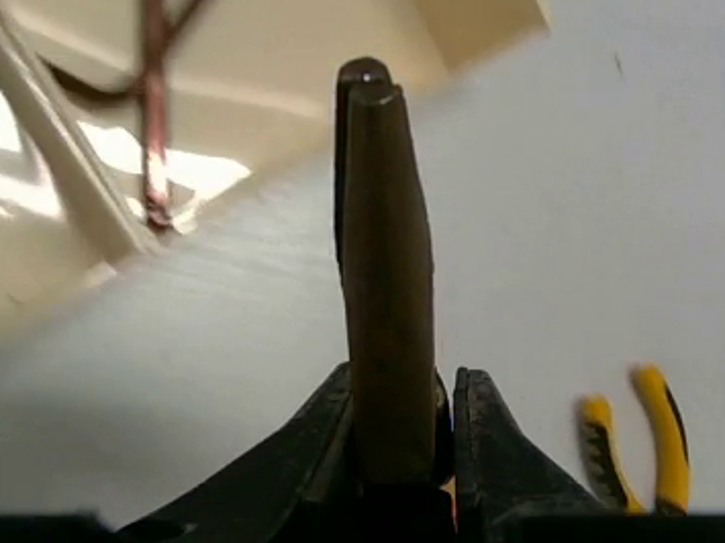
camera-to-spot at pixel (x=581, y=427) distance	38 cm
closer to camera (the spot at pixel (x=397, y=221) vs the spot at pixel (x=499, y=354))	the spot at pixel (x=397, y=221)
the spot at pixel (x=119, y=399) or the spot at pixel (x=482, y=276) farther away	the spot at pixel (x=482, y=276)
straight-line distance the spot at pixel (x=581, y=427) to the spot at pixel (x=499, y=354)	6 cm
the spot at pixel (x=274, y=284) depth (from camera)	33 cm
